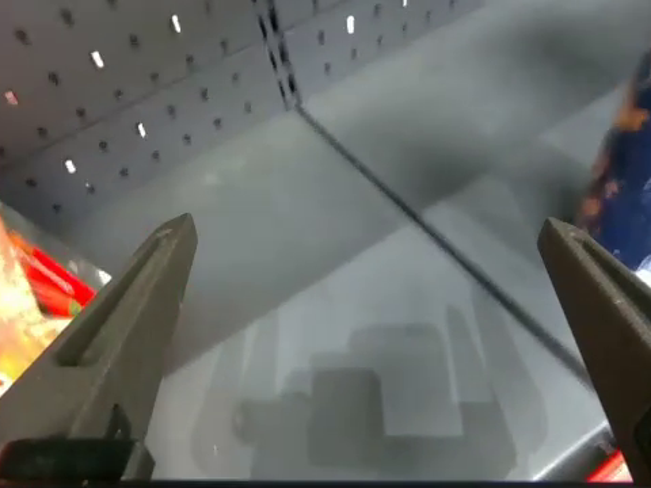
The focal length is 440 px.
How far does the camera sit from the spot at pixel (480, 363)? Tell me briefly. In this image, the depth of the spot at pixel (480, 363) is roughly 200mm.
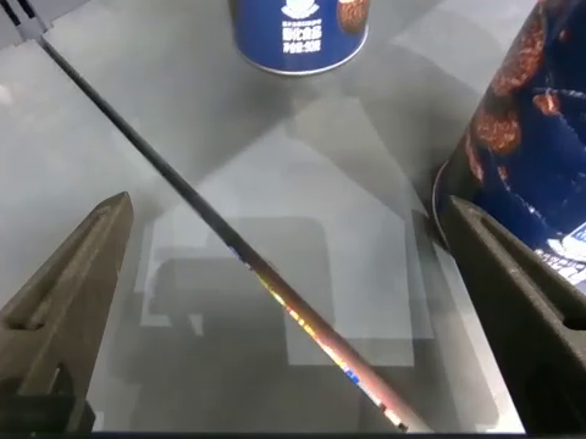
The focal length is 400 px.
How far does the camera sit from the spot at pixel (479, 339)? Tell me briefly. In this image, the depth of the spot at pixel (479, 339) is roughly 132mm.
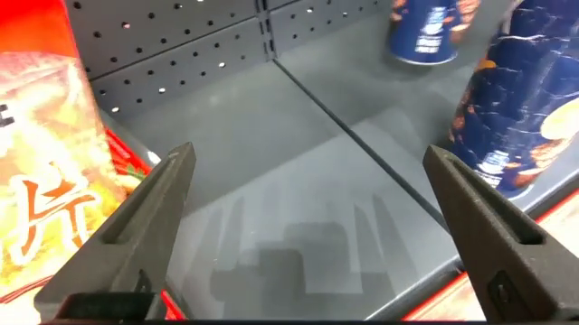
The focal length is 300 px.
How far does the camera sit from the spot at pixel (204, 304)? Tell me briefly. In this image, the depth of the spot at pixel (204, 304) is roughly 195mm.
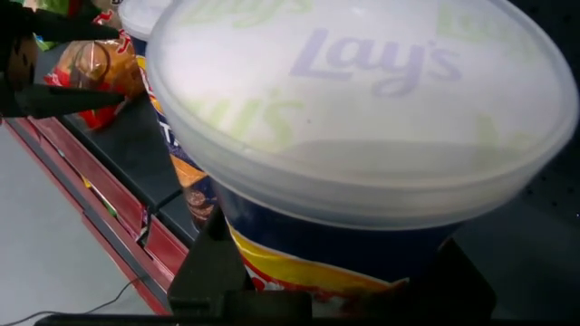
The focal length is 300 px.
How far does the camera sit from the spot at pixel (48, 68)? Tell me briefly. In this image, the depth of the spot at pixel (48, 68) is roughly 505mm.
